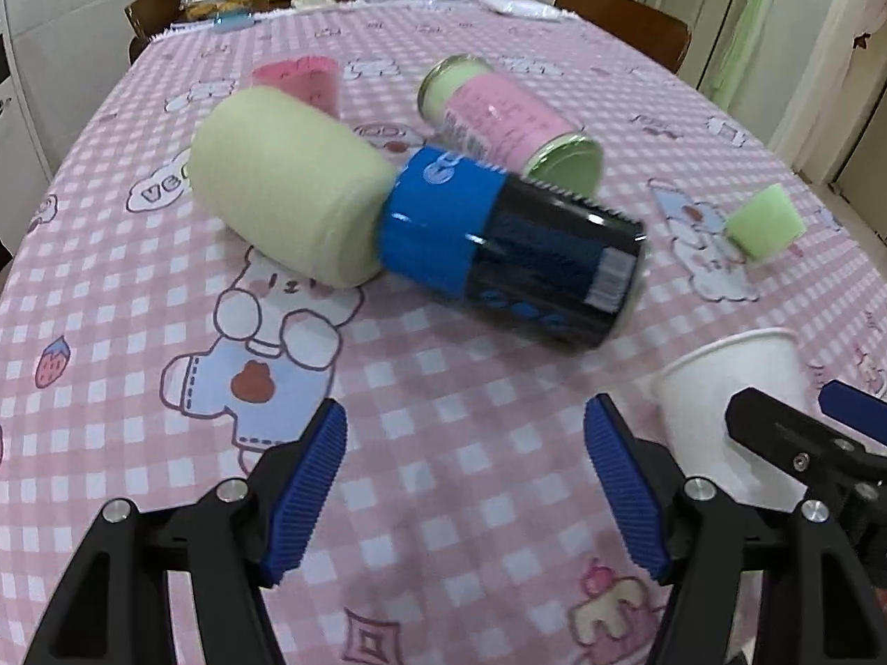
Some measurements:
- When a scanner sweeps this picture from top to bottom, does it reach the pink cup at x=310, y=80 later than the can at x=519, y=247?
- no
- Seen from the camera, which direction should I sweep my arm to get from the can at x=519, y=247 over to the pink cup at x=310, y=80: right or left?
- left
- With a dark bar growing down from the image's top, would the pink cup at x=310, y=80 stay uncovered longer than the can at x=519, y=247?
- no
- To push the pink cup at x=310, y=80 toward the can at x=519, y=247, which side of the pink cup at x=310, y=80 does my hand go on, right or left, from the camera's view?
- left
